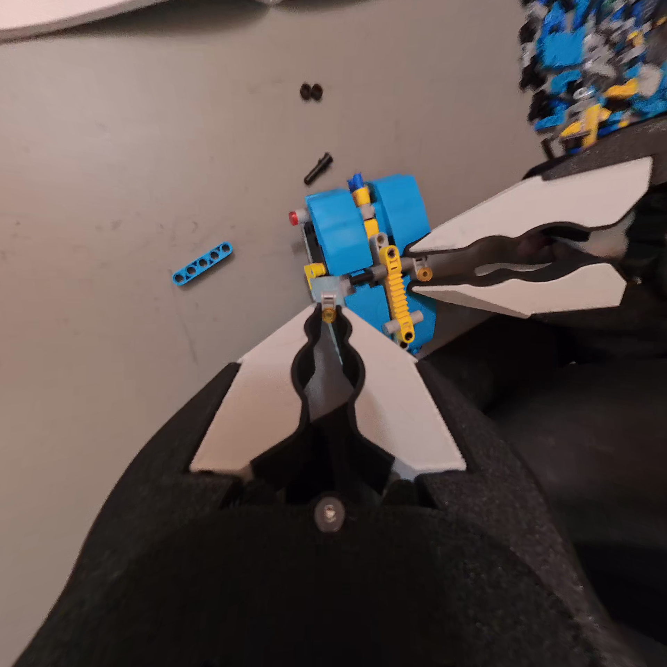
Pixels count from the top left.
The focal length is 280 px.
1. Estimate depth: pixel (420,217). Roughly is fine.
6 in.
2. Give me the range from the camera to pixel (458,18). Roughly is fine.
8 in.
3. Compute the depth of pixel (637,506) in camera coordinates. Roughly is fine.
7 in.
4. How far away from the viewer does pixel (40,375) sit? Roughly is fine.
6 in.
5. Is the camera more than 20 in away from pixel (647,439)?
No.
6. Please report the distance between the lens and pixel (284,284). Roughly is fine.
8 in.
